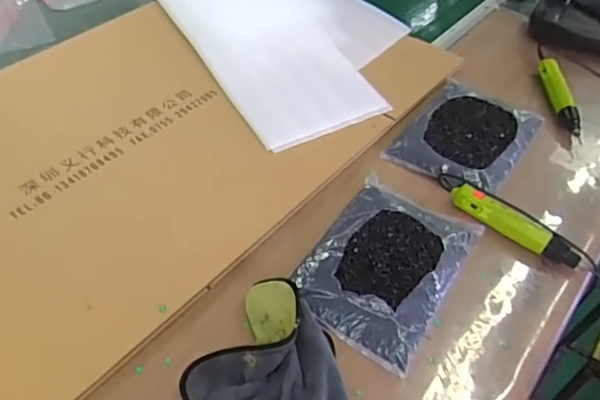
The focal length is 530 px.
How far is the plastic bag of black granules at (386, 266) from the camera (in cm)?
83.0
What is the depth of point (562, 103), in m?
1.07
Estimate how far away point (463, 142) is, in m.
0.99
